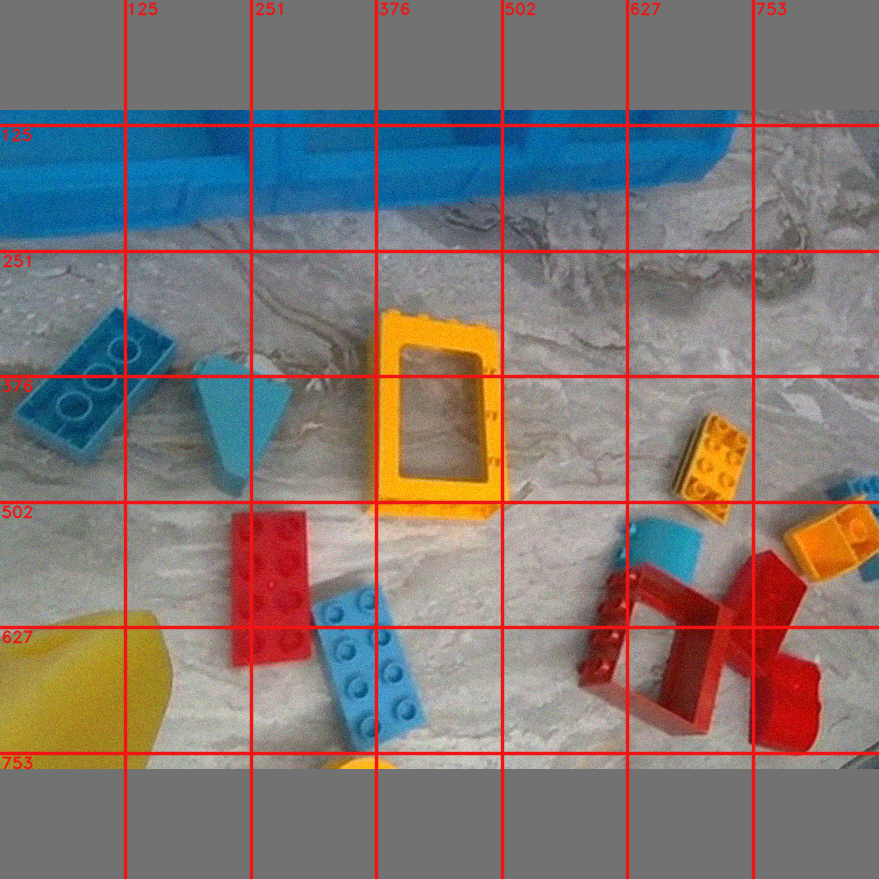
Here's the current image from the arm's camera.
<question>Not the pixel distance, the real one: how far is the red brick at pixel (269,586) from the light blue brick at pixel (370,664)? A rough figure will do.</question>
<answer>Approximately 0.05 meters</answer>
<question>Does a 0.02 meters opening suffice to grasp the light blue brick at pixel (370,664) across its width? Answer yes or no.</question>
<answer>No</answer>
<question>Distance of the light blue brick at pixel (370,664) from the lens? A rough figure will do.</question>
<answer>Approximately 0.32 meters</answer>
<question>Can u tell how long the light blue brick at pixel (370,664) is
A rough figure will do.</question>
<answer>Approximately 0.06 meters</answer>
